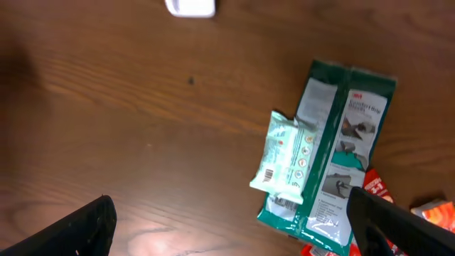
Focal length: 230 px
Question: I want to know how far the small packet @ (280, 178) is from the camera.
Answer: I'd say 36.2 cm.

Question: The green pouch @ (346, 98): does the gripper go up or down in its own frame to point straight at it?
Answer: Go down.

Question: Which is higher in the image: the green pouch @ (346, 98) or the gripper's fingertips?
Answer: In the image, the green pouch @ (346, 98) appears higher than the gripper's fingertips.

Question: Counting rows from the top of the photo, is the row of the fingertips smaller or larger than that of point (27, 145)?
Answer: The row number is larger for the fingertips.

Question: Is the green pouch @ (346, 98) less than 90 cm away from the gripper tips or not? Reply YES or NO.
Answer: YES

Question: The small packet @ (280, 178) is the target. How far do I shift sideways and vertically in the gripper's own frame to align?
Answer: It's 8.5 cm right and 15.2 cm down.

